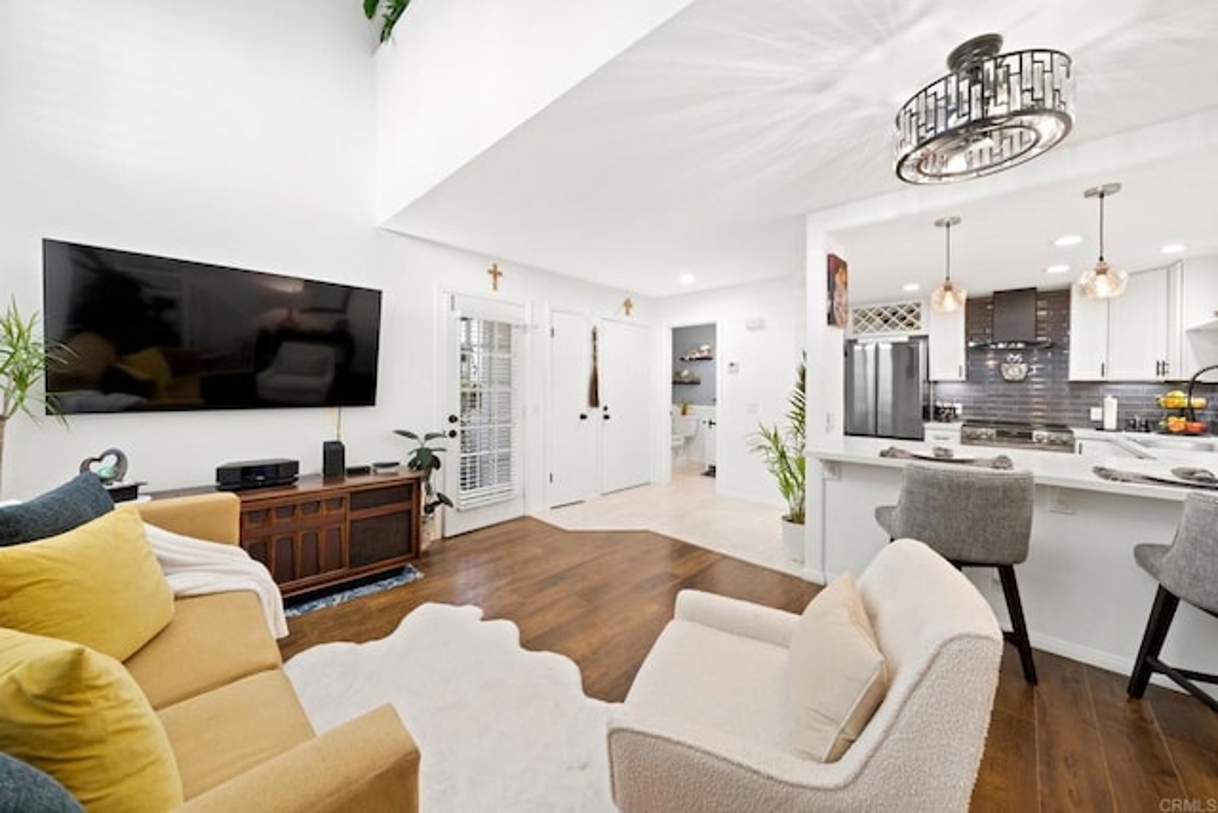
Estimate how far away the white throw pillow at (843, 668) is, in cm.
95.0
